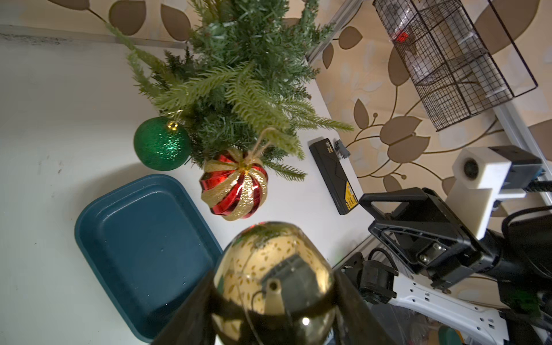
Q1. Give me the depth of the shiny gold bauble at 273,276. (in centimetres) Roughly is fine. Just the number.
A1. 7

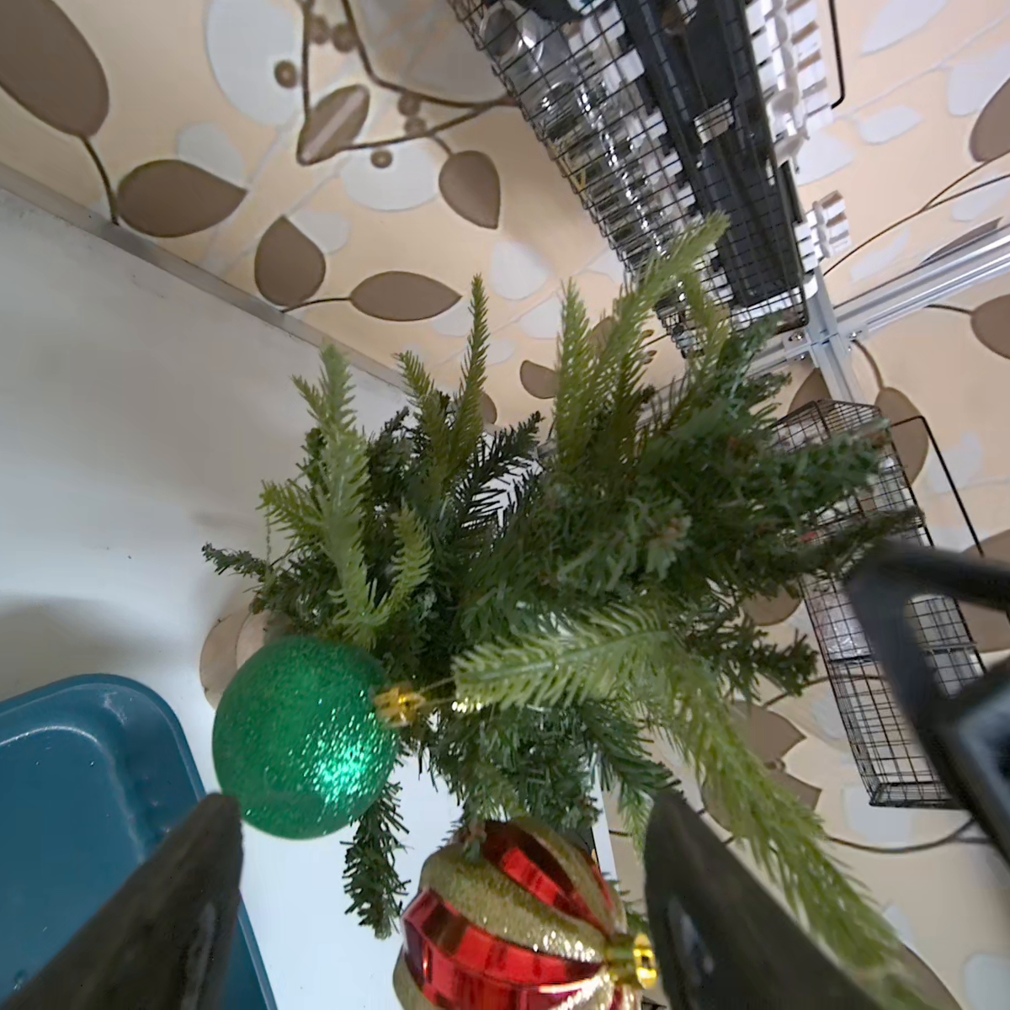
Q2. Give me the depth of the glittery green bauble. (in centimetres) Roughly is fine. Just the number.
A2. 16

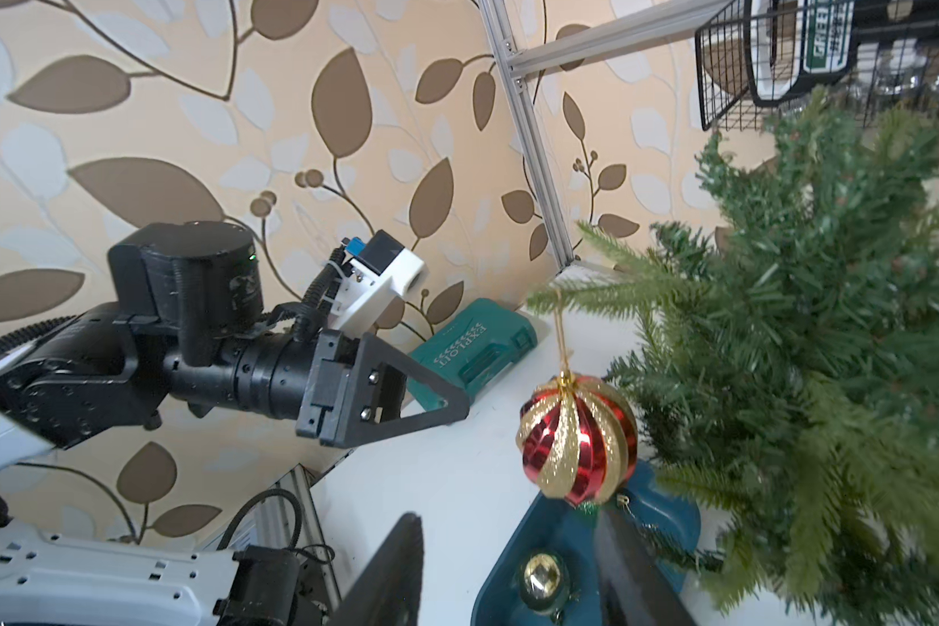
Q3. Give me the depth of the green case. (in centimetres) Roughly is fine. Just the number.
A3. 76

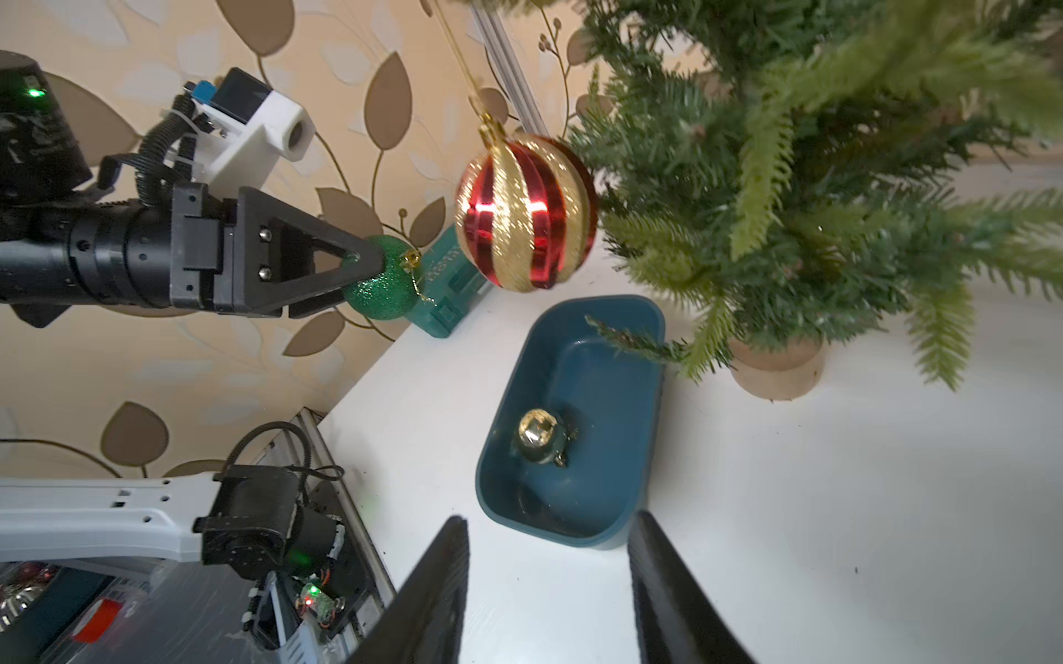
Q4. Give me the depth of the glittery green ornament at 382,298. (in centimetres) Roughly is fine. Just the number.
A4. 25

